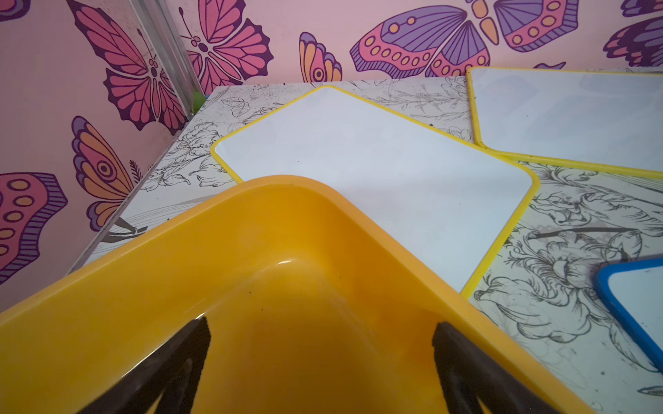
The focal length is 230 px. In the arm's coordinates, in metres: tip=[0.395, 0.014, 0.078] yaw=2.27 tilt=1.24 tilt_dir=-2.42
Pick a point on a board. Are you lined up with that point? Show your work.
Board: at (447, 196)
Going straight down, the gripper lands at: (328, 368)
Offset right in the image ≈ 0.113 m
Offset up in the image ≈ 0.123 m
Image right, in the arm's axes = (cos(yaw), sin(yaw)) = (cos(2.27), sin(2.27)) = (-0.644, 0.765)
Image up, in the arm's axes = (-sin(yaw), cos(yaw)) = (-0.765, -0.644)
Move = offset right × image right + offset up × image up = 0.113 × (-0.644, 0.765) + 0.123 × (-0.765, -0.644) = (-0.167, 0.007) m
Goal = tip + move = (0.395, 0.014) + (-0.167, 0.007) = (0.228, 0.021) m
Distance to move = √((-0.167)² + 0.007²) = 0.167 m
Lined up (within 0.02 m)? 0.167 ≥ 0.02, so no
